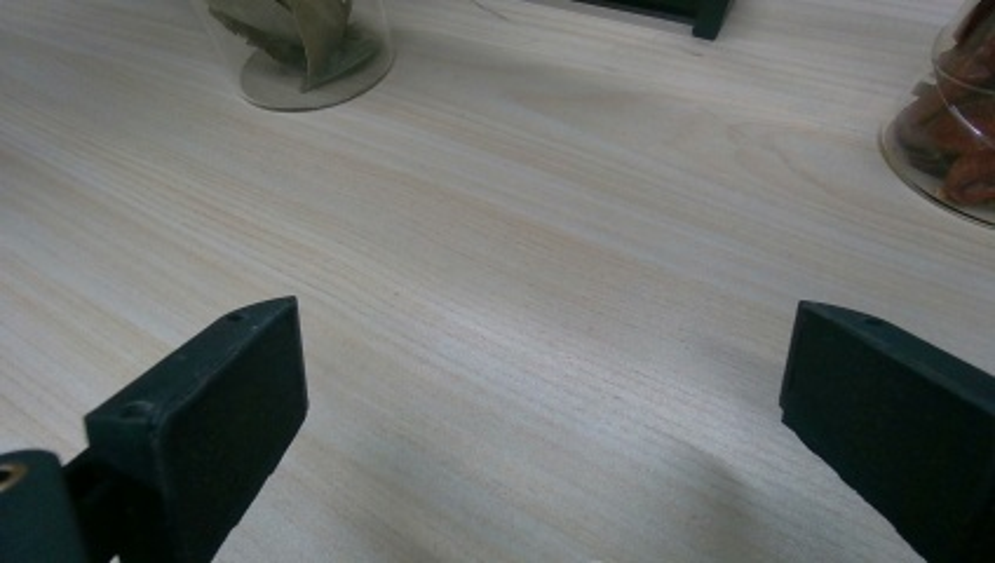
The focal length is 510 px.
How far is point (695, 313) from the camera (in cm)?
13.1
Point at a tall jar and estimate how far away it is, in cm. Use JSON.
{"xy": [306, 50], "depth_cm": 18.0}
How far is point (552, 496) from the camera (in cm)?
10.6
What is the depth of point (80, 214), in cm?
16.2
